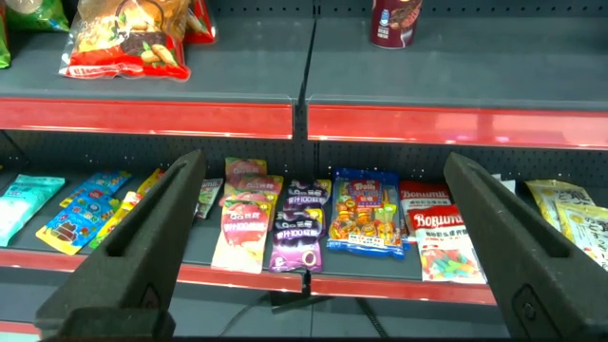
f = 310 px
The actual distance between point [356, 72] and point [380, 151] is close to 398 millimeters.
Comparing how far point [99, 207] and point [237, 23] are from the camera, the nearer is point [237, 23].
From where the picture was taken, point [20, 237] is about 727 millimeters away.
In this image, the depth of point [170, 54] is roughly 399 millimeters.
